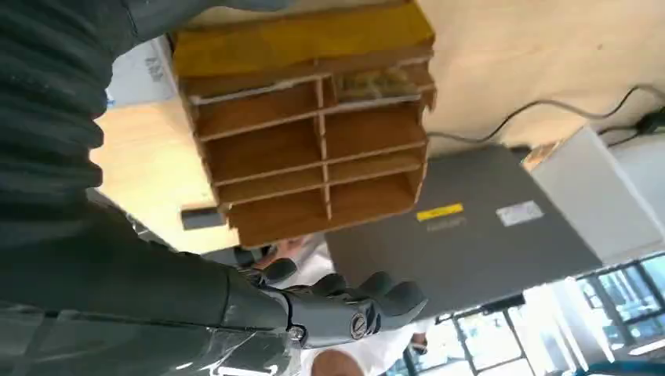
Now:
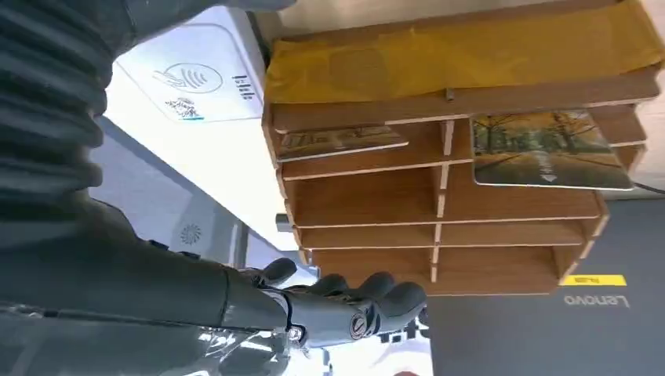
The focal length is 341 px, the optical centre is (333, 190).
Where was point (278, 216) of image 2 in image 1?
[182, 211]
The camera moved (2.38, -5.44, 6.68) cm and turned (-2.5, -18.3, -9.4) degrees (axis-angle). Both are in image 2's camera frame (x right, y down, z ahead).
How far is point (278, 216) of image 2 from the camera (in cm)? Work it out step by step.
Same point in image 1: (182, 211)
Lens distortion: small
Without the rotation = (182, 211) rotated by (2.5, 18.3, 9.4) degrees = (299, 181)
Parallax in y = 181 - 216 = -35 px
Pixels from centre = 181 - 190 = -9 px
Depth = (focal length · move down - pixels from centre · move ahead) / parallax = (341 · (-5.44) - (-9) · 6.68) / (-35) = (-1855.04 - (-60.12)) / (-35) = -1794.92 / (-35) = 51.3 cm
